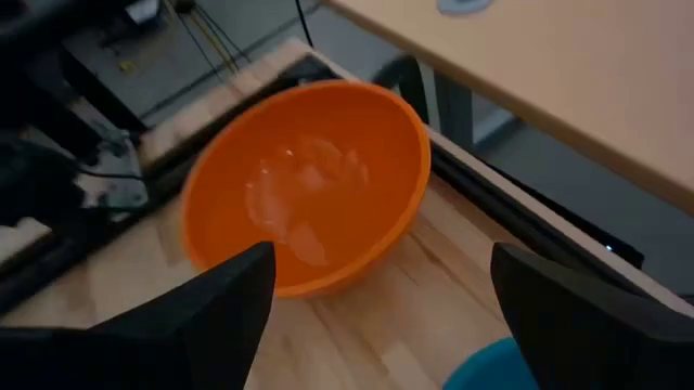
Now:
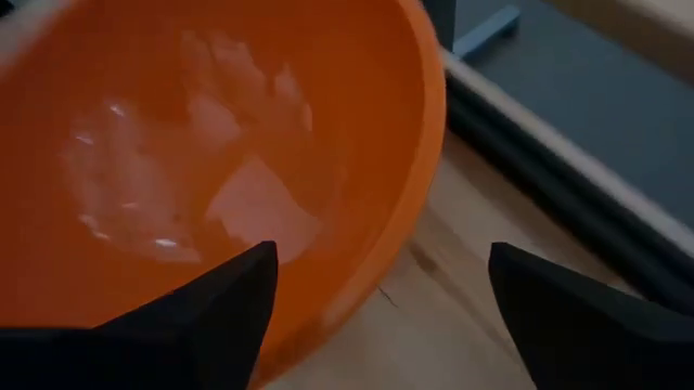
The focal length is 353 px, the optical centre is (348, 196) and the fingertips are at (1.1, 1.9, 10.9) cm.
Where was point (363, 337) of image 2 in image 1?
[395, 299]
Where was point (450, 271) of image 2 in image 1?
[450, 265]
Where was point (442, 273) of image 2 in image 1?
[446, 267]
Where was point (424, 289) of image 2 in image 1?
[434, 274]
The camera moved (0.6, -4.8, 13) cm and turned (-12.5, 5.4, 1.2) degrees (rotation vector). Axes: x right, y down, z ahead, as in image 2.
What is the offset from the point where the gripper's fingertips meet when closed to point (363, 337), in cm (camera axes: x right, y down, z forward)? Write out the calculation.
Same point in image 1: (395, 299)
Lens distortion: small
Without the rotation = (395, 299) rotated by (12.5, -5.4, -1.2) degrees = (361, 218)
Shift in y = 218 - 337 = -119 px
Pixels from centre = 218 - 196 = 22 px
Depth = (focal length · move down - pixels from centre · move ahead) / shift = (353 · (-4.8) - 22 · 13) / (-119) = (-1694.4 - 286) / (-119) = -1980.4 / (-119) = 16.6 cm
Right of the camera = (x - centre x) · depth / focal length = (363 - 348) · 16.6 / 353 = 0.7 cm
Down from the camera = (y - centre y) · depth / focal length = (337 - 196) · 16.6 / 353 = 6.6 cm
From the fingertips = (right, down, depth) - fingertips = (0.7, 6.6, 16.6) - (1.1, 1.9, 10.9) = (-0.4, 4.7, 5.7) cm
Between the fingers? no
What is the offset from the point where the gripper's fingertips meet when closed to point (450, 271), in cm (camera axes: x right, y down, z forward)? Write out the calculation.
Same point in image 1: (450, 265)
Lens distortion: small
Without the rotation = (450, 265) rotated by (12.5, -5.4, -1.2) degrees = (414, 185)
Shift in y = 185 - 271 = -86 px
Pixels from centre = 185 - 196 = -11 px
Depth = (focal length · move down - pixels from centre · move ahead) / shift = (353 · (-4.8) - (-11) · 13) / (-86) = (-1694.4 - (-143)) / (-86) = -1551.4 / (-86) = 18.0 cm
Right of the camera = (x - centre x) · depth / focal length = (450 - 348) · 18.0 / 353 = 5.2 cm
Down from the camera = (y - centre y) · depth / focal length = (271 - 196) · 18.0 / 353 = 3.8 cm
From the fingertips = (right, down, depth) - fingertips = (5.2, 3.8, 18.0) - (1.1, 1.9, 10.9) = (4.1, 1.9, 7.1) cm
Between the fingers? no
